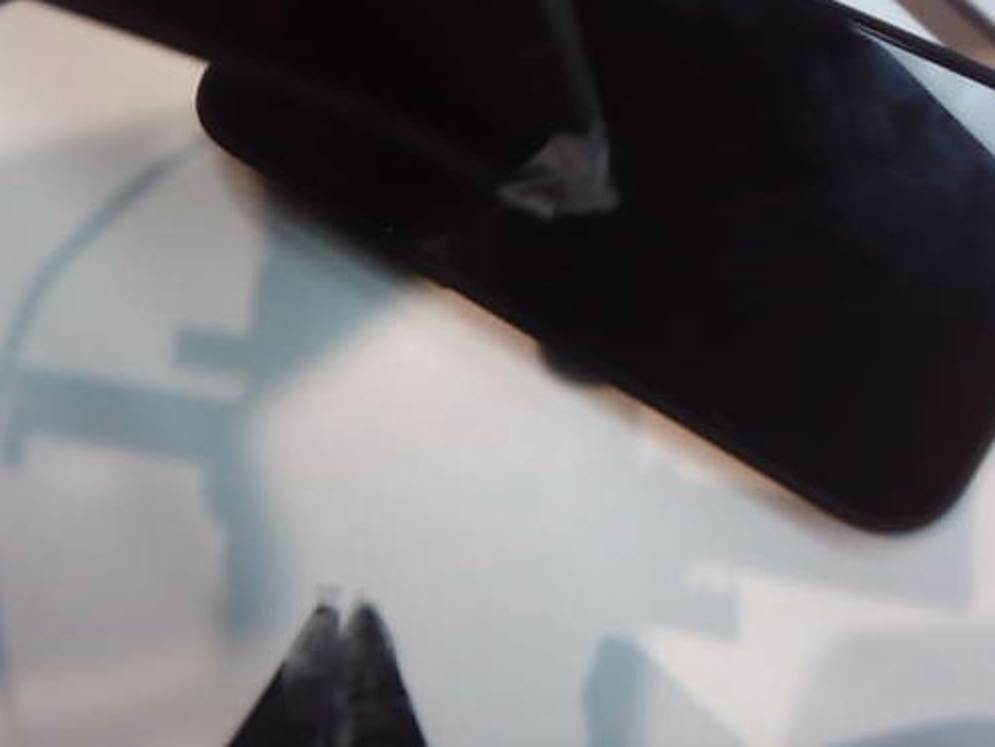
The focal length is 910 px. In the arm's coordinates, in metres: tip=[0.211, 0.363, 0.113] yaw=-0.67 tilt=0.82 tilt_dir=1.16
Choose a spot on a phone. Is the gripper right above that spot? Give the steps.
Phone: pixel (813, 289)
Where the gripper would land: (495, 557)
Error right in the image ~ 0.058 m
Error up in the image ~ 0.049 m
Image right, in the arm's axes = (cos(yaw), sin(yaw)) = (cos(-0.67), sin(-0.67)) = (0.784, -0.621)
Image up, in the arm's axes = (-sin(yaw), cos(yaw)) = (0.621, 0.784)
Move = error right * image right + error up * image up = 0.058 * (0.784, -0.621) + 0.049 * (0.621, 0.784) = (0.076, 0.002) m
New position = tip + move = (0.211, 0.363) + (0.076, 0.002) = (0.287, 0.365) m
Length of the move = sqrt(0.076**2 + 0.002**2) = 0.076 m
Lined up (within 0.02 m)? 0.076 >= 0.02, so no
